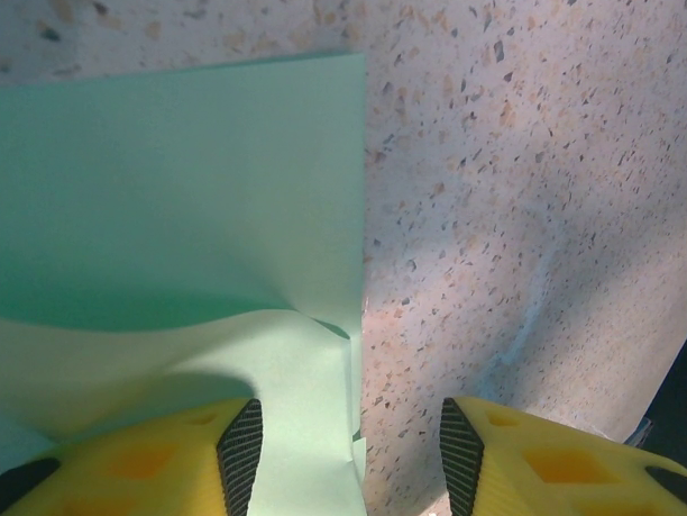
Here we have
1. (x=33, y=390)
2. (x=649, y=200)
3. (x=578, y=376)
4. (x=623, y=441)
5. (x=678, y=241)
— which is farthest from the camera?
(x=623, y=441)

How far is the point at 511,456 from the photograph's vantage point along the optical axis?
64 millimetres

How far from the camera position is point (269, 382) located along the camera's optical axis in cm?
9.2

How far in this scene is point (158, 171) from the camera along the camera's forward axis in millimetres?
61

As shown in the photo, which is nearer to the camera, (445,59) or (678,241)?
(445,59)

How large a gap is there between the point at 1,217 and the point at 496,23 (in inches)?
3.75

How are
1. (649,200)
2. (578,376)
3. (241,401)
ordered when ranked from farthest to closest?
(578,376)
(649,200)
(241,401)

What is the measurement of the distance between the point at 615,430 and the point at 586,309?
305 mm

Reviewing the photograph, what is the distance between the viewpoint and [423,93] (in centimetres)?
8.7

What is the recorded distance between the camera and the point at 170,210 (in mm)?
65

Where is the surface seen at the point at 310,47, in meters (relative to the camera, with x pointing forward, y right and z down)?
(0.068, -0.005, -0.033)

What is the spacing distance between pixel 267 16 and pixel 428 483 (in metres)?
0.174

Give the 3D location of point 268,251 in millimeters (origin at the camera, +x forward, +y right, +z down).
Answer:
(78, -13, -1)

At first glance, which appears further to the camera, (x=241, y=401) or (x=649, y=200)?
(x=649, y=200)

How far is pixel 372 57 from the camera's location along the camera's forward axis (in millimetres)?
76

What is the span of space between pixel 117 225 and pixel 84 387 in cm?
2.7

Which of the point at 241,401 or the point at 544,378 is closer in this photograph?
the point at 241,401

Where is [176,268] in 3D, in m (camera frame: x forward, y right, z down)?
(0.069, -0.026, 0.002)

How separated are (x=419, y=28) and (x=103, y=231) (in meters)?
0.064

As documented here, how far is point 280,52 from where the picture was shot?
65mm

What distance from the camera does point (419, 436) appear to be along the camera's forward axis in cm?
15.1

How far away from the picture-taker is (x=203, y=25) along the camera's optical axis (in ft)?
0.189

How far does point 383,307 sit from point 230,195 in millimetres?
52
